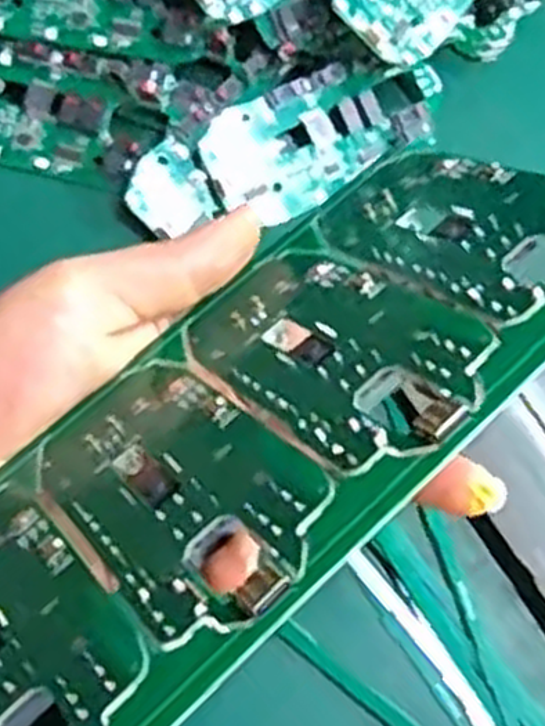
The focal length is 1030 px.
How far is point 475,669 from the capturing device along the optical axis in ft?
1.095

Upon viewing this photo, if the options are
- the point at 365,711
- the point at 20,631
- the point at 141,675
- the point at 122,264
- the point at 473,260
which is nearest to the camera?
the point at 141,675

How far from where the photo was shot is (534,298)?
0.223 metres

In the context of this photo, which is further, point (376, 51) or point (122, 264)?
point (376, 51)

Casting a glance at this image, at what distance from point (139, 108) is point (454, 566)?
0.196 metres

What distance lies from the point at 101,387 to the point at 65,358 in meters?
0.013

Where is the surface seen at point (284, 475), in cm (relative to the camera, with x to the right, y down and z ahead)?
(0.3, 2.3, 22.0)

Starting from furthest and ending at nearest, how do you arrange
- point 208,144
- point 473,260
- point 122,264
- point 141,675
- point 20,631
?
point 208,144 → point 122,264 → point 473,260 → point 20,631 → point 141,675

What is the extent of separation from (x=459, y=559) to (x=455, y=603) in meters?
0.014

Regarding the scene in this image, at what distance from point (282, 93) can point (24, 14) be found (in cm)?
9.7

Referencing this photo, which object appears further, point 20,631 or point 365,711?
point 365,711

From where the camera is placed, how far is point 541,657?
1.111 feet

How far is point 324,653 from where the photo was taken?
33.3 cm

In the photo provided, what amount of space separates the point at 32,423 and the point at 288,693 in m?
0.129

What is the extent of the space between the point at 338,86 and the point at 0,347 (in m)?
0.174

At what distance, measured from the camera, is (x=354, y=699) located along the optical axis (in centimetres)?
33.2

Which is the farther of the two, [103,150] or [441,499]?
[103,150]

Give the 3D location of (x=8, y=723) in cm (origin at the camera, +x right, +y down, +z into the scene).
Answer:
(-5.1, 7.0, 21.1)

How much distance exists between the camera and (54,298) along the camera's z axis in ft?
0.880

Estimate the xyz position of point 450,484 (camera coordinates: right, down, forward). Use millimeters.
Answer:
(45, 30, 263)

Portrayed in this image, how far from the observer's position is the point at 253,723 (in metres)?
0.336

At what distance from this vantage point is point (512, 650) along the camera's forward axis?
1.107 ft

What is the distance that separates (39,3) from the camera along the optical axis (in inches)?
14.28
